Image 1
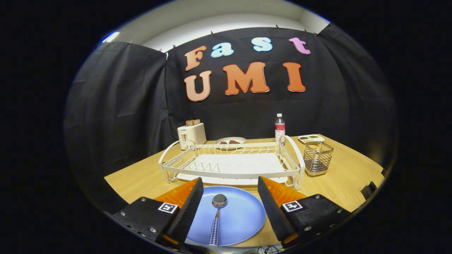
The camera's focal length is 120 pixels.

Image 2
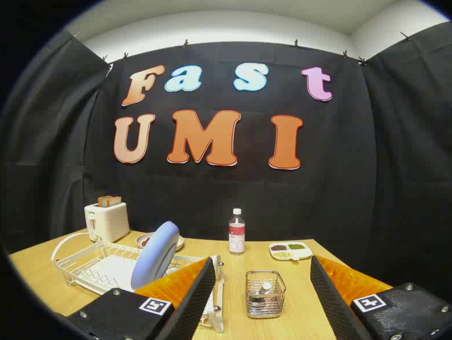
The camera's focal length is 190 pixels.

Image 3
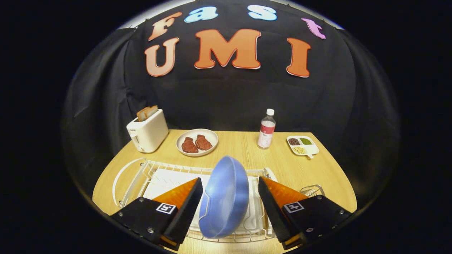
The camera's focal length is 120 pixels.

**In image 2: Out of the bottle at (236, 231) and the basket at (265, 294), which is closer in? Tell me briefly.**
The basket is nearer.

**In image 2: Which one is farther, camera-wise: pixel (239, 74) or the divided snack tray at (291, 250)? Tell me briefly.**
Pixel (239, 74) sits farther back.

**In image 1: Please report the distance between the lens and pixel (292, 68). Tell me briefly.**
That's 69.5cm.

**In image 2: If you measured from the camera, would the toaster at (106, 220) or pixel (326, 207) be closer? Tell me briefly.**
That would be the toaster at (106, 220).

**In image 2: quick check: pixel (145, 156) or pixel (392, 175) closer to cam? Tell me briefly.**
It's pixel (392, 175).

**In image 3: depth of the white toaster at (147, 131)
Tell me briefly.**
The depth is 42.5cm.

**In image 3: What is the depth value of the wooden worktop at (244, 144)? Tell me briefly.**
The camera is 53.0cm from the wooden worktop at (244, 144).

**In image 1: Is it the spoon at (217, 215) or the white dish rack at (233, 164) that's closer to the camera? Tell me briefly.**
It's the spoon.

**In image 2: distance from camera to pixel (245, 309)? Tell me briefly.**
The depth is 29.2cm.

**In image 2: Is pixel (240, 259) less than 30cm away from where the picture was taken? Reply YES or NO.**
NO

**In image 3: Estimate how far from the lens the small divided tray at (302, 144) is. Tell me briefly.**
46.8cm.

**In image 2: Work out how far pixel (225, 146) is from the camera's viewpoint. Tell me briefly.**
That's 89.2cm.

